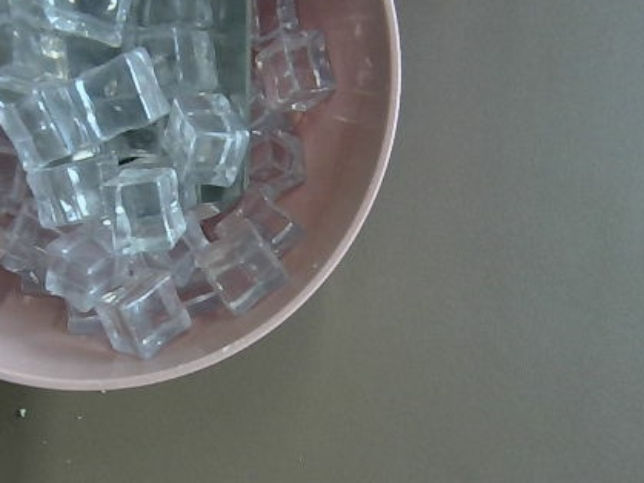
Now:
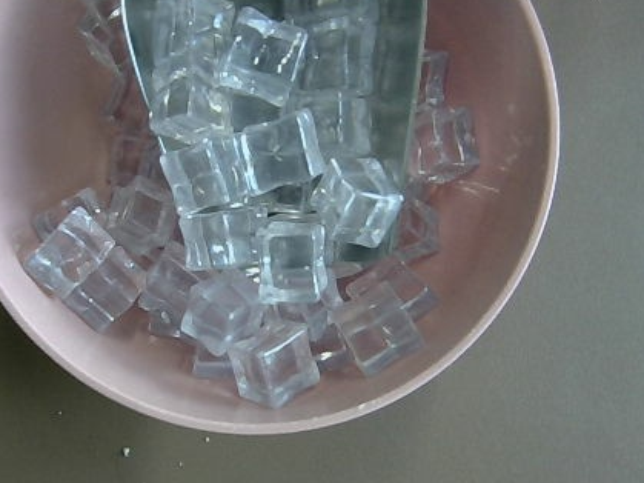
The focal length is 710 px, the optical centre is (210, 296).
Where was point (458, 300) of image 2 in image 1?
[320, 230]
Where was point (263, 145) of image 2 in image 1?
[100, 90]
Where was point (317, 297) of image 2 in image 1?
[172, 244]
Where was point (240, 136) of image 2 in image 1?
[76, 82]
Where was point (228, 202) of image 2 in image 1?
[70, 154]
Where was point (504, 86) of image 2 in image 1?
[349, 5]
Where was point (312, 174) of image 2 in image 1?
[152, 117]
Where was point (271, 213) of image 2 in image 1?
[124, 159]
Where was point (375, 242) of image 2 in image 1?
[230, 180]
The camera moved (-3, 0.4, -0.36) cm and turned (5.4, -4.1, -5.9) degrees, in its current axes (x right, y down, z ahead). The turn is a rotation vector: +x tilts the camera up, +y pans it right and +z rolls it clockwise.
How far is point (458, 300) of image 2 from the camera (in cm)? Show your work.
In image 1: (320, 230)
Lens distortion: small
With the camera's turn undone = (320, 230) rotated by (-5.4, 4.1, 5.9) degrees = (375, 311)
Shift in x = 375 - 458 = -83 px
Pixels from centre = 375 - 210 = 165 px
Depth = (focal length · move right - pixels from centre · move ahead) / shift = (710 · (-3) - 165 · (-0.36)) / (-83) = (-2130 - (-59.4)) / (-83) = -2070.6 / (-83) = 24.9 cm
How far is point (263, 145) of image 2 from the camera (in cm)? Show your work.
In image 1: (100, 90)
Lens distortion: small
With the camera's turn undone = (100, 90) rotated by (-5.4, 4.1, 5.9) degrees = (171, 155)
Shift in x = 171 - 263 = -92 px
Pixels from centre = 171 - 210 = -39 px
Depth = (focal length · move right - pixels from centre · move ahead) / shift = (710 · (-3) - (-39) · (-0.36)) / (-92) = (-2130 - 14.04) / (-92) = -2144.04 / (-92) = 23.3 cm
